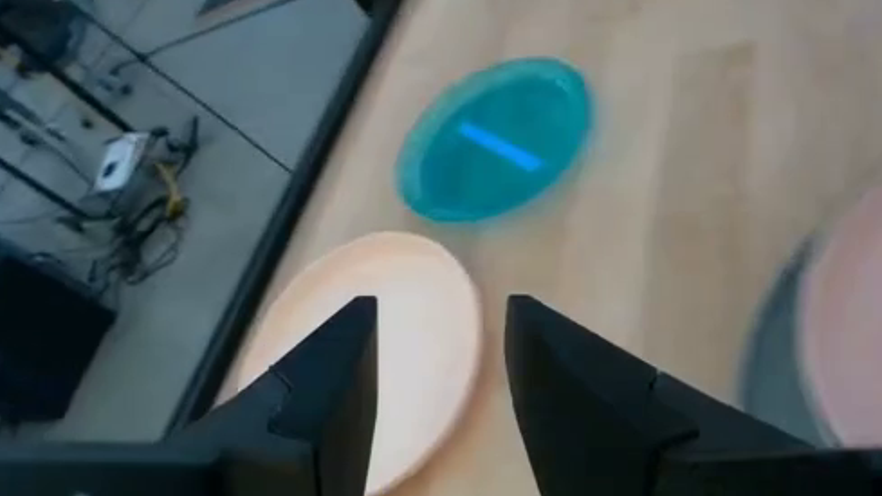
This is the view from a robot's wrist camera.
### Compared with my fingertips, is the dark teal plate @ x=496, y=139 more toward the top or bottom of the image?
top

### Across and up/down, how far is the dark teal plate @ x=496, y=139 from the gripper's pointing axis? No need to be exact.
0.07 m right and 0.03 m down

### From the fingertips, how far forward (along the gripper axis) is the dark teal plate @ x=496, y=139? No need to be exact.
0.34 m

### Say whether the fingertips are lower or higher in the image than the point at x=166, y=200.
lower

